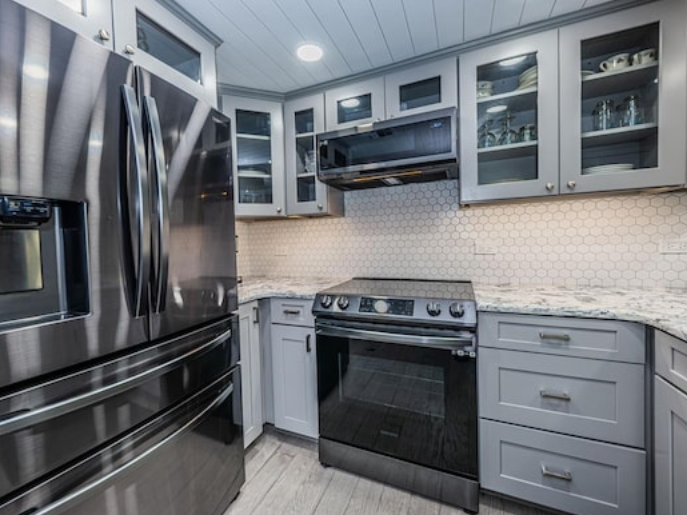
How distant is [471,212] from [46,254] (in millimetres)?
2145

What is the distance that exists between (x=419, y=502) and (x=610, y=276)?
5.24 feet

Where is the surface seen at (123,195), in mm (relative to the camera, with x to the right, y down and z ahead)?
(-706, -199, 1009)

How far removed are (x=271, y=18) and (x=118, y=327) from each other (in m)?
1.54

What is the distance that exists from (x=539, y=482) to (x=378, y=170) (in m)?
1.70

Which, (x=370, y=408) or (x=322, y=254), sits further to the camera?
(x=322, y=254)

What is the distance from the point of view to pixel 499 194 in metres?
1.85

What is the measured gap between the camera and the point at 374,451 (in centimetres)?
177

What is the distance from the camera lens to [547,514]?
1576 millimetres

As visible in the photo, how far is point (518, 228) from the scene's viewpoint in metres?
2.10

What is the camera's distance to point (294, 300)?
6.43 ft

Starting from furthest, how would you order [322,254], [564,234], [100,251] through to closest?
[322,254]
[564,234]
[100,251]

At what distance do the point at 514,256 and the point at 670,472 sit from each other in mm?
1174

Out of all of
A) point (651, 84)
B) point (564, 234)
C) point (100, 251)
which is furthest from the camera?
point (564, 234)

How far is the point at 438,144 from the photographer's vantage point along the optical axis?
180cm

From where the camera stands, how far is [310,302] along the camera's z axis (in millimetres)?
1925

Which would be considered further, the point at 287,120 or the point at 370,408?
the point at 287,120

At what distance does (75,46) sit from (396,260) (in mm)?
1996

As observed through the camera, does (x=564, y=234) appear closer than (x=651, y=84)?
No

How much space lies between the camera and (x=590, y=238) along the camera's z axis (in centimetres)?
195

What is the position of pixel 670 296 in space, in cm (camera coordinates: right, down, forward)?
(156, 19, 165)

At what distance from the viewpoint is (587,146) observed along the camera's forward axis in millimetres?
1734

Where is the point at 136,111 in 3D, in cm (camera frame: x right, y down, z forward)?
(-67, -47, 102)
